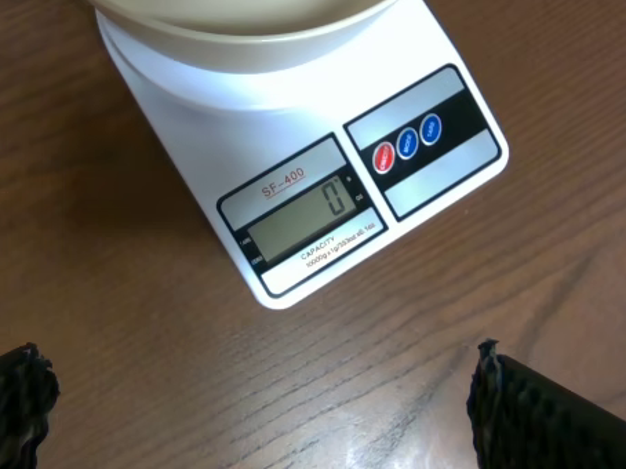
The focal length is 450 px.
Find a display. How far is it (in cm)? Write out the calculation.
Pixel: (324, 206)
Opposite edges: (256, 246), (346, 192)
Apparent size = √((346 − 256)² + (246 − 192)²) = 105 px
Physical size ≈ 5.1 cm
Distance from the camera = focal length × physical size / apparent size = 450 × 5.1 / 105 = 21.9 cm
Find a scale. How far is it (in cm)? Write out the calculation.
Pixel: (327, 149)
Opposite edges: (178, 170), (432, 15)
Apparent size = √((432 − 178)² + (170 − 15)²) = 298 px
Physical size ≈ 15.0 cm
Distance from the camera = focal length × physical size / apparent size = 450 × 15.0 / 298 = 22.7 cm
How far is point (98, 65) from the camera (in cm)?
23.8
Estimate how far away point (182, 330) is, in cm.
22.5
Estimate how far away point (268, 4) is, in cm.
20.7
